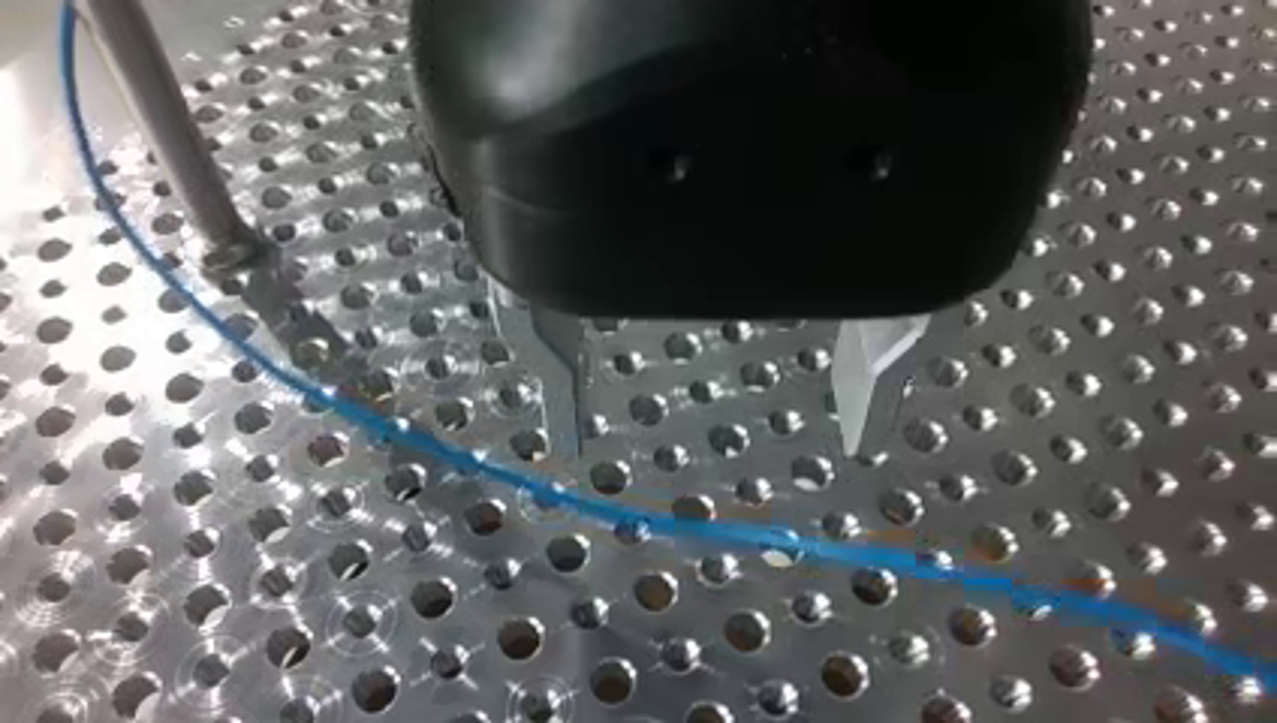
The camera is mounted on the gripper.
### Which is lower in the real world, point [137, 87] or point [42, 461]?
point [42, 461]

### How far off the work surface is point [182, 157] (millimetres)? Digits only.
34

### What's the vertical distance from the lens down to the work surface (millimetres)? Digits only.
177

